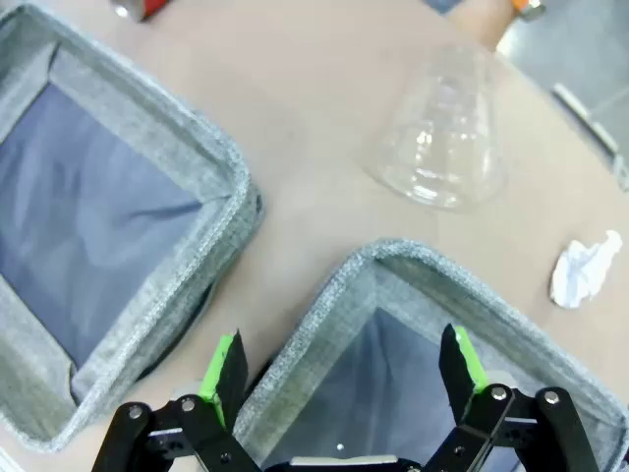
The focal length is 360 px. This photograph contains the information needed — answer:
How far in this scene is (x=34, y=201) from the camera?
231 mm

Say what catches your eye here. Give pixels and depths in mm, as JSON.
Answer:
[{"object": "white paper wad", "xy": [584, 270], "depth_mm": 240}]

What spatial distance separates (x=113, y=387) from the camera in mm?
166

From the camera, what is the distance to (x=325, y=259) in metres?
0.255

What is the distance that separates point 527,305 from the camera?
26.7 cm

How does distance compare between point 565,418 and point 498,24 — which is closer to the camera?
point 565,418

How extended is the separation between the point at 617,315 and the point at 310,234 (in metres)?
0.336

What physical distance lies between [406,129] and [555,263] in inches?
7.13

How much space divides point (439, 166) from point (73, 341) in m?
0.315

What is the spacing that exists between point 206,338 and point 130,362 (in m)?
0.077

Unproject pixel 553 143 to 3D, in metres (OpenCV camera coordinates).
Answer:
(0.237, -0.100, 0.291)

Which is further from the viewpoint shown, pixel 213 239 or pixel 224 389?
pixel 213 239

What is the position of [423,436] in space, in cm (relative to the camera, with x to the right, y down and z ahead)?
(8.3, 14.5, 23.8)

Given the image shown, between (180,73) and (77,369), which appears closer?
(77,369)

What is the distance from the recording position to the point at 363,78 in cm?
27.6

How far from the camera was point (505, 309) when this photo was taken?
0.169 m

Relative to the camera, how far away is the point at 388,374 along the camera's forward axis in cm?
24.1

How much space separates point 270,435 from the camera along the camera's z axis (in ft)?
0.741
